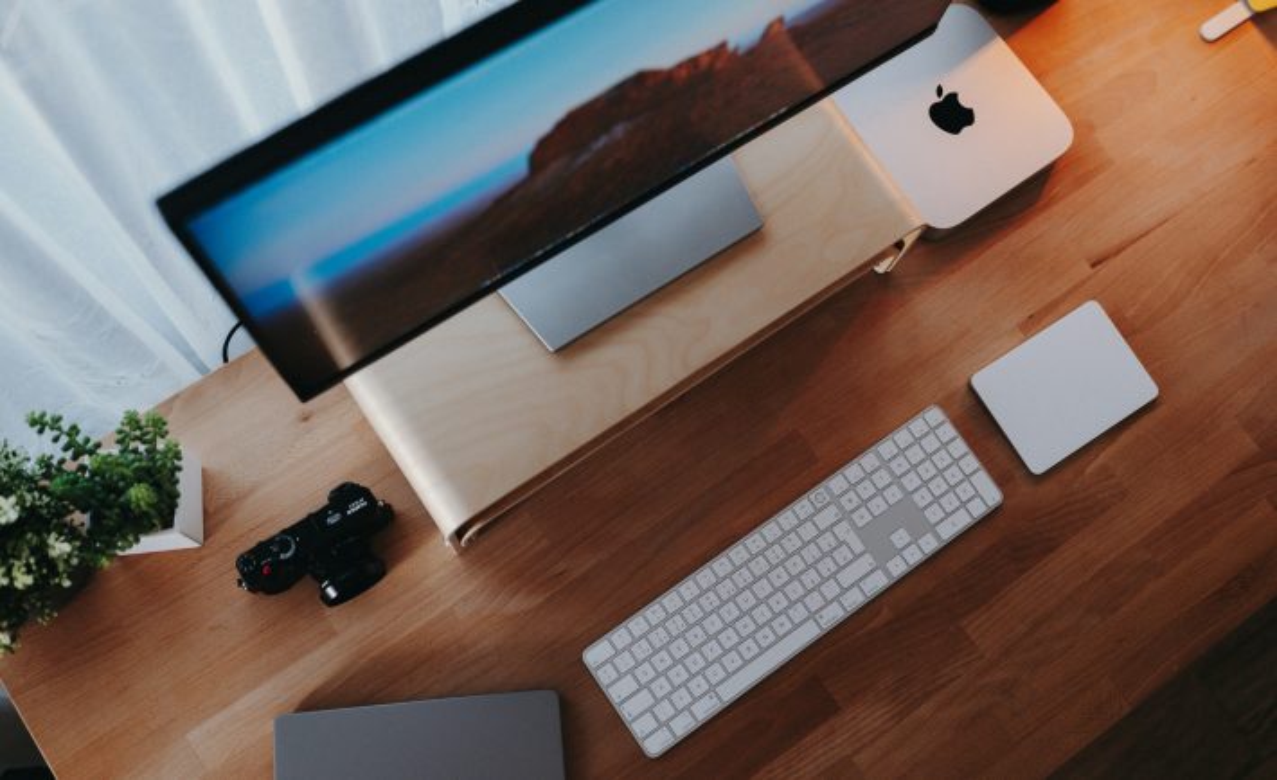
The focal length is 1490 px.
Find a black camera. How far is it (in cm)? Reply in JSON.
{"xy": [322, 549], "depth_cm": 135.0}
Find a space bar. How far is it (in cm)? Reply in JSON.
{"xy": [767, 662], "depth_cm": 138.3}
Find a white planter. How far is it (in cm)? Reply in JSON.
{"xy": [182, 516], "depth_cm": 133.6}
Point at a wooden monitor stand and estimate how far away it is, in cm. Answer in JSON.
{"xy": [637, 356], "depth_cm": 134.4}
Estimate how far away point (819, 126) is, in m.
1.404
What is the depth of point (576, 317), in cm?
133.0
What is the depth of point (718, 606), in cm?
139.1
